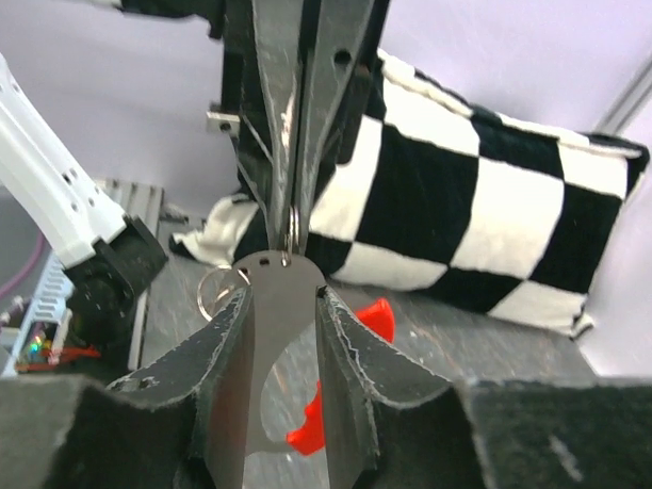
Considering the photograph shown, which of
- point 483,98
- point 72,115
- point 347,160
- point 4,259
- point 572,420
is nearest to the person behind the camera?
point 572,420

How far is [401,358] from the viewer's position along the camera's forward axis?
90 millimetres

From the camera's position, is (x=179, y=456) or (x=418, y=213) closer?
(x=179, y=456)

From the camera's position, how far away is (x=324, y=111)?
0.19m

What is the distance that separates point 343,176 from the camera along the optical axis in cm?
58.2

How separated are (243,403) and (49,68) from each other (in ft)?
2.20

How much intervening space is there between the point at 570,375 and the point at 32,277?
785 millimetres

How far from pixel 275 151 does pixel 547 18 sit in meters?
0.69

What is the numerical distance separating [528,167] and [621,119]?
0.928ft

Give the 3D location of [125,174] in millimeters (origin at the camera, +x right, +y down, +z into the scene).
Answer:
(-326, -114, 722)

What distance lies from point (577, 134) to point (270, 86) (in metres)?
0.67

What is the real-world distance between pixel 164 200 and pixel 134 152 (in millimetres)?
96

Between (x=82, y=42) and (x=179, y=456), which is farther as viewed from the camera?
(x=82, y=42)

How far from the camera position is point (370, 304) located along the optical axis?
0.71 meters

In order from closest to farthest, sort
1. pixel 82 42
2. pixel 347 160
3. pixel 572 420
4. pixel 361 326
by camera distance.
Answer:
pixel 572 420 < pixel 361 326 < pixel 347 160 < pixel 82 42

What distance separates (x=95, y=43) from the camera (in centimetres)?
59.1

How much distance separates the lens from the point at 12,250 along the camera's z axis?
1.808 ft

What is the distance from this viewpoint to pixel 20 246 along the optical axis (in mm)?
560

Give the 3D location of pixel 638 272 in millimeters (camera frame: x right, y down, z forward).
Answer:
(493, 44, 767)

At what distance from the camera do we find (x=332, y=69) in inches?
7.35

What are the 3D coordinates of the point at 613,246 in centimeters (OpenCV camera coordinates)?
(48.2, 0.3, 81.2)

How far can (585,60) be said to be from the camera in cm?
75.2

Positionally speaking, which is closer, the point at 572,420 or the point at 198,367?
the point at 572,420
